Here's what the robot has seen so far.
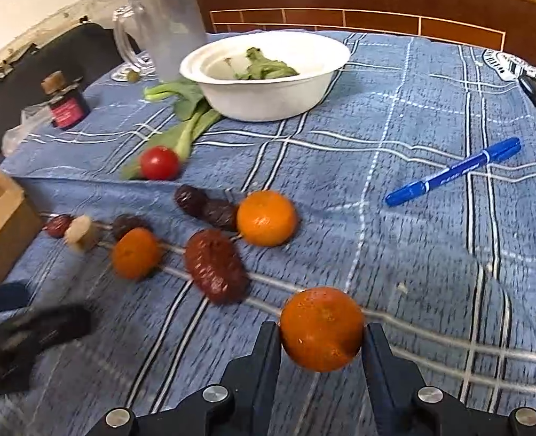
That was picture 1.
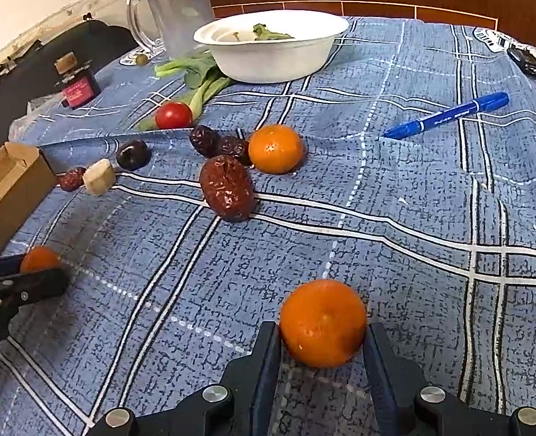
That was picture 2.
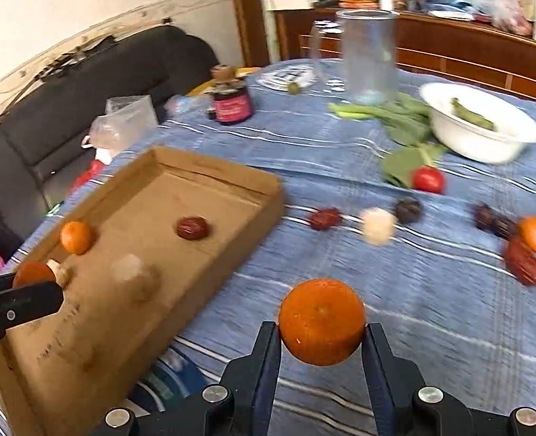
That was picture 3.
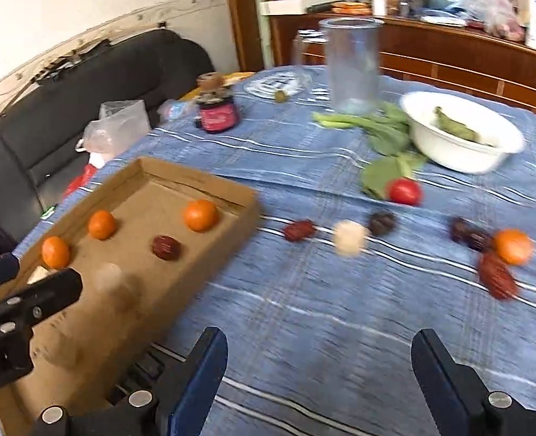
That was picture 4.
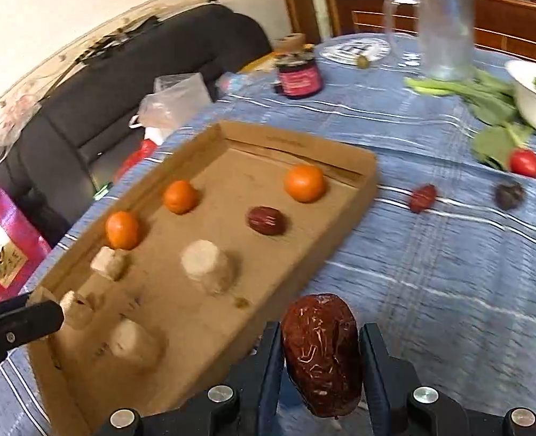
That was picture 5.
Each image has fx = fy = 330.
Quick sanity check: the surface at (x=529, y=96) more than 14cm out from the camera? yes
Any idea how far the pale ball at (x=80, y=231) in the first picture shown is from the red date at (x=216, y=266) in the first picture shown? 12.9cm
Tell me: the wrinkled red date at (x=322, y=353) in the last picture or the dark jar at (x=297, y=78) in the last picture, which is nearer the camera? the wrinkled red date
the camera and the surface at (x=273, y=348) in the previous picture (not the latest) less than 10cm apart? no
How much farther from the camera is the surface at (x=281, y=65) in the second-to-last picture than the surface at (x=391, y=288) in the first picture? 114.7cm
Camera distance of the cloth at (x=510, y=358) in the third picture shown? 15.9cm
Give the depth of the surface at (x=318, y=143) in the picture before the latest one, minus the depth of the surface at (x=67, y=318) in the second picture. 25.0cm
